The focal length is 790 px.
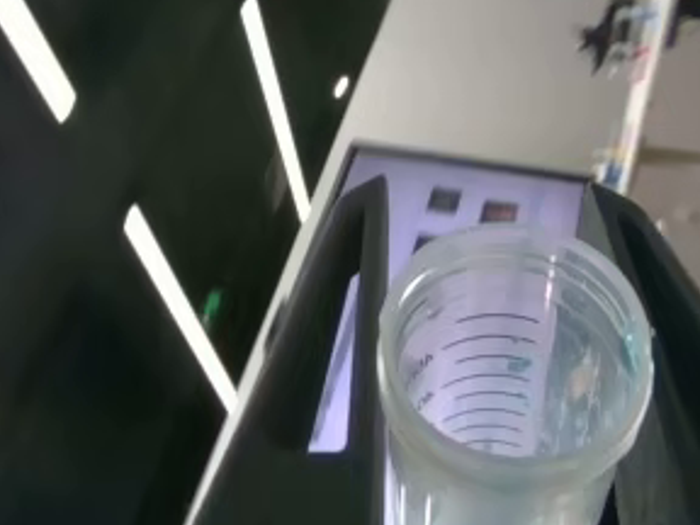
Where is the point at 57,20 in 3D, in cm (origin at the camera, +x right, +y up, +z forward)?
(-126.2, 105.2, 348.2)

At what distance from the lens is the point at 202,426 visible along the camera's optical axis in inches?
190.10

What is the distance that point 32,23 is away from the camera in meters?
3.375

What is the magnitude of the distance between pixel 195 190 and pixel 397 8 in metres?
1.508

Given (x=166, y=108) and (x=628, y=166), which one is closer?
(x=628, y=166)

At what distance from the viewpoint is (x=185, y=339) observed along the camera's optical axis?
4.578m

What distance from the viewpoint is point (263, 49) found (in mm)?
4715

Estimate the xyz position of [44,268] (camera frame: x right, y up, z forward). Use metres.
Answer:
(-1.374, -0.024, 3.683)

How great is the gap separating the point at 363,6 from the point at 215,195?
160.5 centimetres

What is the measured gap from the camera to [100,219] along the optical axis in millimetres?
3906

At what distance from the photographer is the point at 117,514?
437.0cm

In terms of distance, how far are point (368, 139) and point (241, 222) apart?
1.233 metres

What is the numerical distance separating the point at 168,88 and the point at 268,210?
1.127 meters

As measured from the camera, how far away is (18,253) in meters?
3.555

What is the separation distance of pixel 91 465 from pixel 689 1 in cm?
355.1

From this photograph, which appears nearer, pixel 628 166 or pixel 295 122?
pixel 628 166

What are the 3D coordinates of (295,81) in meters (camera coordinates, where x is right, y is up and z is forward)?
(-0.338, 1.156, 5.023)

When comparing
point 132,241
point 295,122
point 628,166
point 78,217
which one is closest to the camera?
point 628,166

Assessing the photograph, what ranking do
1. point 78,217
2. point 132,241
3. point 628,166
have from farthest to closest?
1. point 132,241
2. point 78,217
3. point 628,166

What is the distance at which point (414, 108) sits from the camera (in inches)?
154.91

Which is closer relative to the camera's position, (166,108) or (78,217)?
(78,217)

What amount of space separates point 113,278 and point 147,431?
936 millimetres

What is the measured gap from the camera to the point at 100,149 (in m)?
3.825
